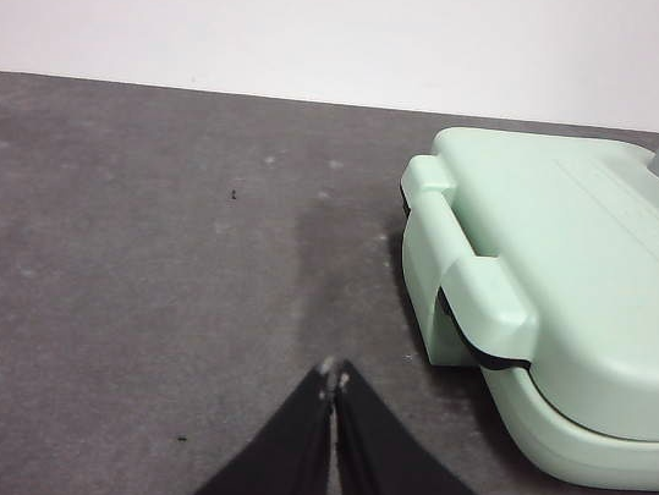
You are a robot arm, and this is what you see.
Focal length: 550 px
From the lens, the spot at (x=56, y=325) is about 30.6 cm away.
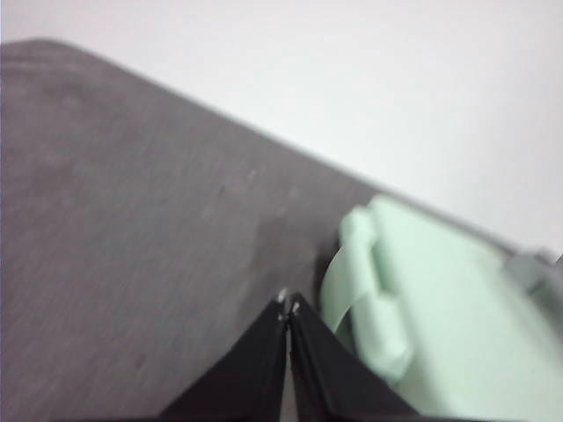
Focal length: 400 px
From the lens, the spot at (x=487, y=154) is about 72.4 cm away.
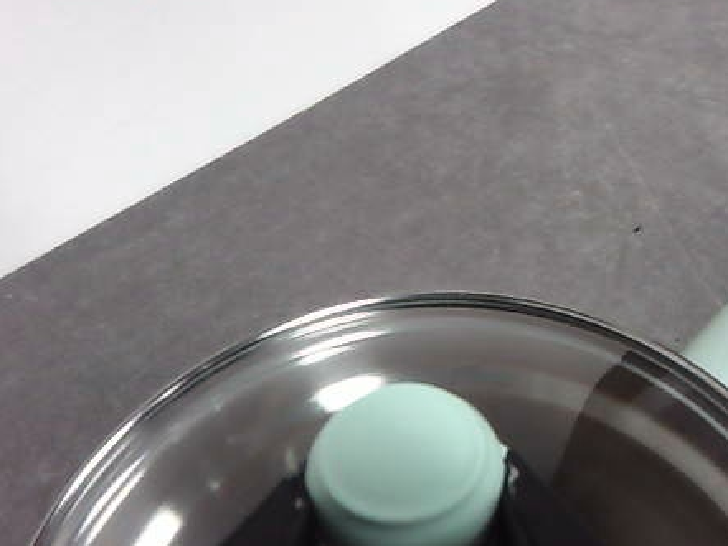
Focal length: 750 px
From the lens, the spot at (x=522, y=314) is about 18.9 cm away.
